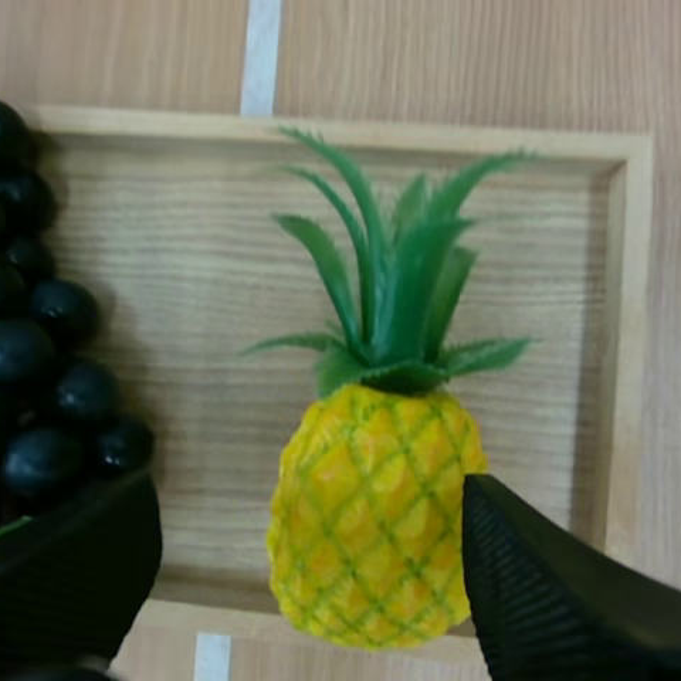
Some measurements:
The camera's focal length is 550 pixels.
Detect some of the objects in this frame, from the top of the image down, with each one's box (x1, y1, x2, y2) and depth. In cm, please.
- wooden tray: [27, 108, 651, 613], 19.0 cm
- yellow toy pineapple: [253, 129, 528, 648], 12.3 cm

